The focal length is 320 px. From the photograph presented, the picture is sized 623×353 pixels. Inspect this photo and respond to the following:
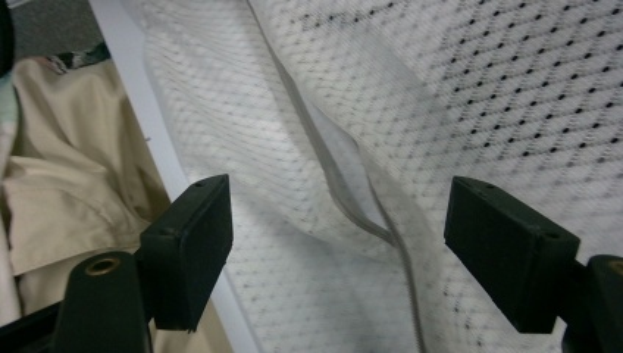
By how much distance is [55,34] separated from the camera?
1060 mm

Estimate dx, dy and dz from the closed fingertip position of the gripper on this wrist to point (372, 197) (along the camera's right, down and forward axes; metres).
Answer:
(0.023, 0.005, 0.053)

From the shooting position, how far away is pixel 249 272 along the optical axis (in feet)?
0.499

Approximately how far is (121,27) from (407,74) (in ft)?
0.573

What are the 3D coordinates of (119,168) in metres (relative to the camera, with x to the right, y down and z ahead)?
(-0.142, -0.006, 0.235)

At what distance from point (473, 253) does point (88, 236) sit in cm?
20.5

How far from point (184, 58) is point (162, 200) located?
0.404ft

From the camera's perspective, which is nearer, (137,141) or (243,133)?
(243,133)

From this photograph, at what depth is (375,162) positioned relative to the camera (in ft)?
0.554

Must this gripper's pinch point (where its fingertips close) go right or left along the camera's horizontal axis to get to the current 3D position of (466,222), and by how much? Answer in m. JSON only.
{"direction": "right", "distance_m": 0.041}

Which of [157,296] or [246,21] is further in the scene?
[246,21]

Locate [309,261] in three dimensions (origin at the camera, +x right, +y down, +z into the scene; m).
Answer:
(-0.001, 0.041, 0.155)

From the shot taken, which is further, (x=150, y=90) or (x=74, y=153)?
(x=74, y=153)

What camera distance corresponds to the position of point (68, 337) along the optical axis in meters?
0.048

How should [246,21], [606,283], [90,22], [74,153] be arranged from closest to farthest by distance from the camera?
[606,283], [246,21], [74,153], [90,22]

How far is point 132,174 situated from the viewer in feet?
0.801

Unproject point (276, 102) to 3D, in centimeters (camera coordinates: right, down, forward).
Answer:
(-1.9, -4.1, 17.5)

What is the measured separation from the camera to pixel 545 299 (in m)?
0.077

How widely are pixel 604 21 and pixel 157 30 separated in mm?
257

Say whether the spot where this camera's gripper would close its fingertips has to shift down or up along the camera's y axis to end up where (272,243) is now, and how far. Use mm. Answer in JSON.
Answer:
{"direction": "down", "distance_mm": 26}

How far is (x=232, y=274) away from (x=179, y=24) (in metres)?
0.152

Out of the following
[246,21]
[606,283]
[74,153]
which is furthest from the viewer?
[74,153]

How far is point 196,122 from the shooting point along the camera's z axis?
17.5 centimetres

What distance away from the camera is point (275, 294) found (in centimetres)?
14.9

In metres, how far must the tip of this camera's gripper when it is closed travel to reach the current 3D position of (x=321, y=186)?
0.050

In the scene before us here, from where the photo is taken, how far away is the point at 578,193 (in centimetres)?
15.6

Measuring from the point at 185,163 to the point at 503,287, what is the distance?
149 mm
